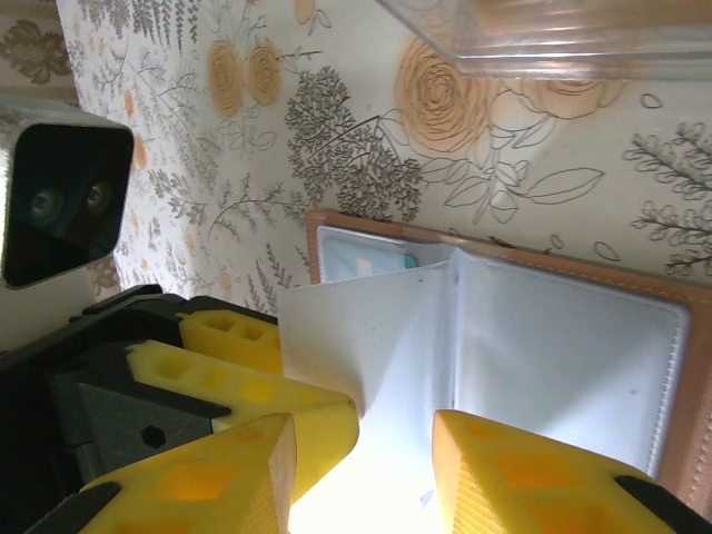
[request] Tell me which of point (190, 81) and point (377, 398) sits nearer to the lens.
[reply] point (377, 398)
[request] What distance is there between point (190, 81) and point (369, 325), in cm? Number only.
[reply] 22.1
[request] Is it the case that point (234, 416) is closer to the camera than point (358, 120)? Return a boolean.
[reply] true
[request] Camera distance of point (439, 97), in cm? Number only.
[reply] 13.8
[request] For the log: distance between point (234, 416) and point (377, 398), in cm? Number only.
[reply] 4.5
